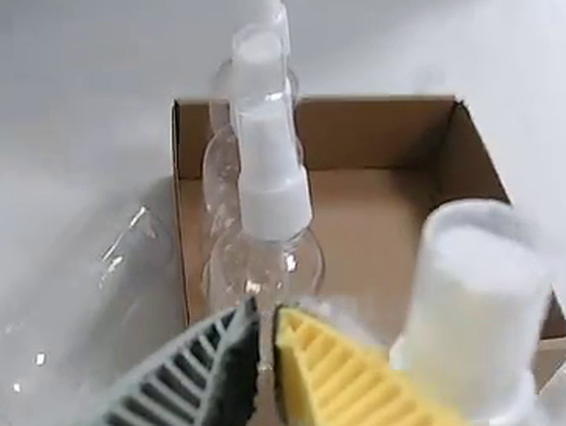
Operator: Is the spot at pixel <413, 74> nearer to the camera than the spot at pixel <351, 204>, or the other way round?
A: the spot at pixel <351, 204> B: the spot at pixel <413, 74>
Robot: A
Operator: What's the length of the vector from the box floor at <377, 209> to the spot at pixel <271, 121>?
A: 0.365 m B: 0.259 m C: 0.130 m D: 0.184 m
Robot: D
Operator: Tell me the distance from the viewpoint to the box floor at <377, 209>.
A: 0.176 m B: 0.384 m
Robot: B
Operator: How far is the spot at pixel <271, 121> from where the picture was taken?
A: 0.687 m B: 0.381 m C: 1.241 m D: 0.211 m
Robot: D
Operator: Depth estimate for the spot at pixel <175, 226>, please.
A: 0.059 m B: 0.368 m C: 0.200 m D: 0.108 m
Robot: B
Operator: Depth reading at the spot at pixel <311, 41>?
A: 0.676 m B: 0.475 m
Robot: B
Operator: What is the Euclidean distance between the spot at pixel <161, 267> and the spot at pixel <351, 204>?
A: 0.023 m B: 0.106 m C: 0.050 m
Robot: B
